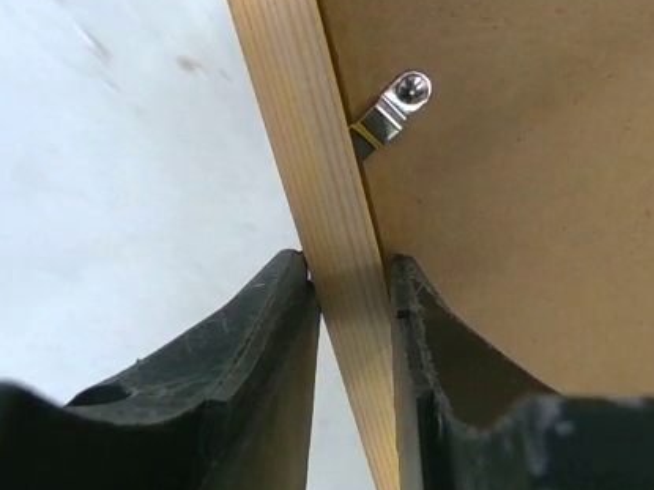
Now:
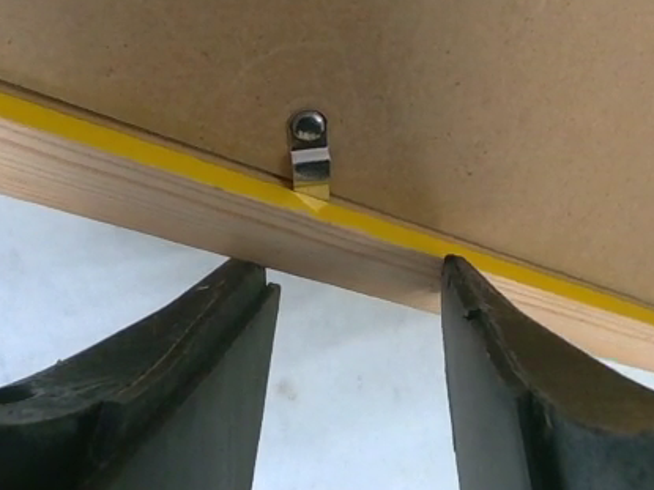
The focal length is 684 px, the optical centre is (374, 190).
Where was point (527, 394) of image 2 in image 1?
on the gripper
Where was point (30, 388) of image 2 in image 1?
on the gripper
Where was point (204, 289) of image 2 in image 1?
on the gripper
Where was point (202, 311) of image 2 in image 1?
on the gripper
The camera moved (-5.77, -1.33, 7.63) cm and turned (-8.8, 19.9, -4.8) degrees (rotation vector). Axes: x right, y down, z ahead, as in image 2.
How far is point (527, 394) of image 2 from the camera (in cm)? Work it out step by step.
Match in image 1: it moves with the camera, so can't triangulate
Depth by eye ≈ 7.3 cm
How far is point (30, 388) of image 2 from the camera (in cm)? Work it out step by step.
Match in image 1: it moves with the camera, so can't triangulate
Depth by eye ≈ 7.5 cm
